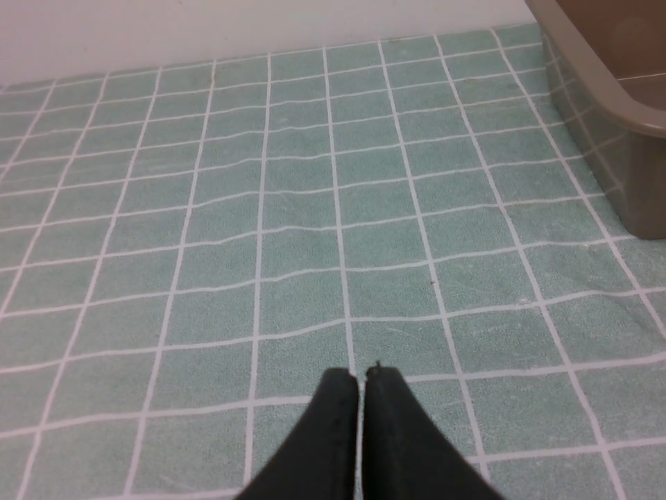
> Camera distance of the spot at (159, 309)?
33.7 cm.
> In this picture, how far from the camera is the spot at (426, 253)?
34.4 cm.
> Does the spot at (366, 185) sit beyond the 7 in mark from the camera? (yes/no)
Yes.
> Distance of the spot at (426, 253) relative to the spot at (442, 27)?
29.0 cm.
